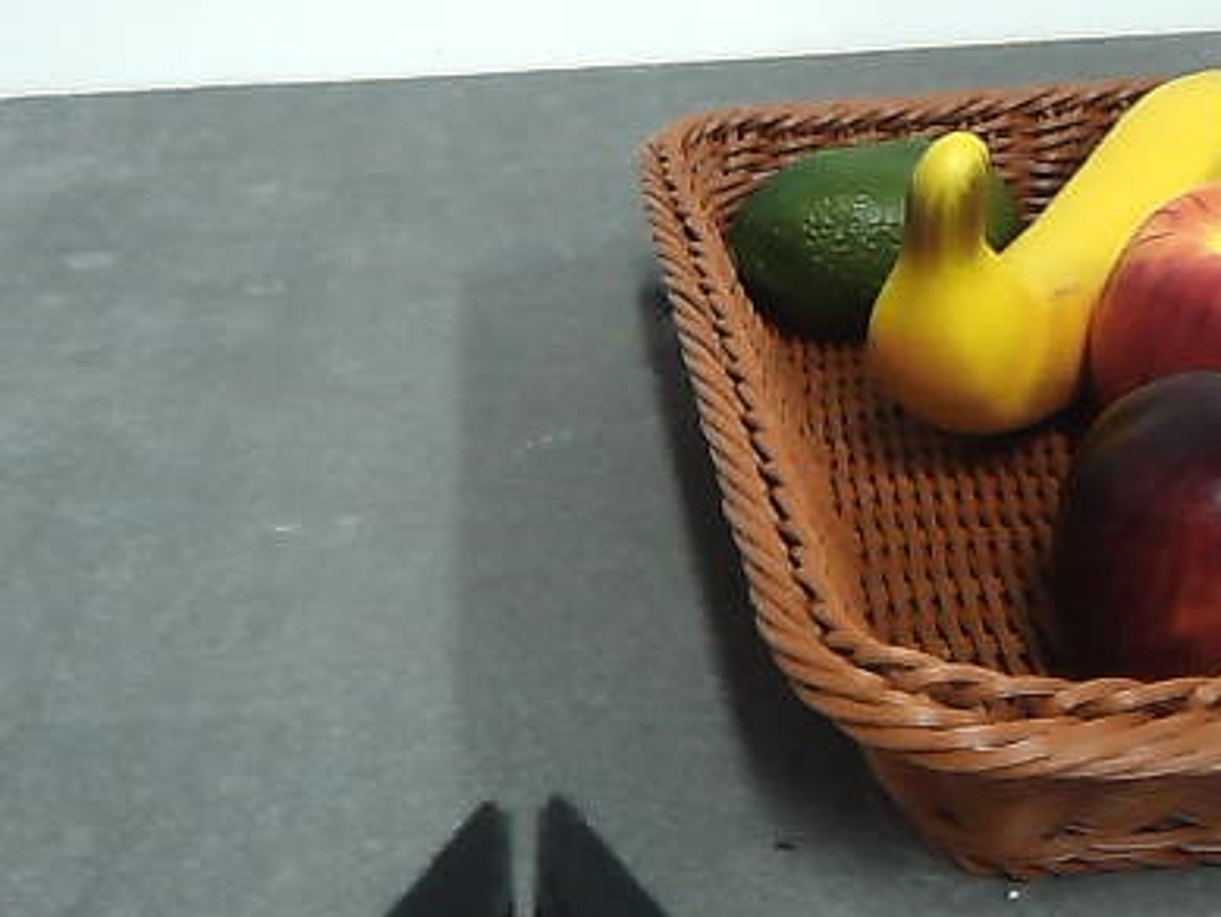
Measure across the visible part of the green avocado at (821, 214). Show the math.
Physical span ≈ 5.3 cm
Opposite edges: (790, 326), (841, 147)
Apparent span = √((841 - 790)² + (326 - 147)²) = 186 px
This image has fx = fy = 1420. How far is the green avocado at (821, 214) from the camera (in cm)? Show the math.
Depth = focal length · physical span / apparent span = 1420 · 5.3 / 186 = 40.5 cm
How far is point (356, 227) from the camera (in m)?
0.55
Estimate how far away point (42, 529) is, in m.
0.38
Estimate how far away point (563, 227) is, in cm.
53.7
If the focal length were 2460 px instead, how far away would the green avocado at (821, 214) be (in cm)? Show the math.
Depth = focal length · physical span / apparent span = 2460 · 5.3 / 186 = 70.1 cm
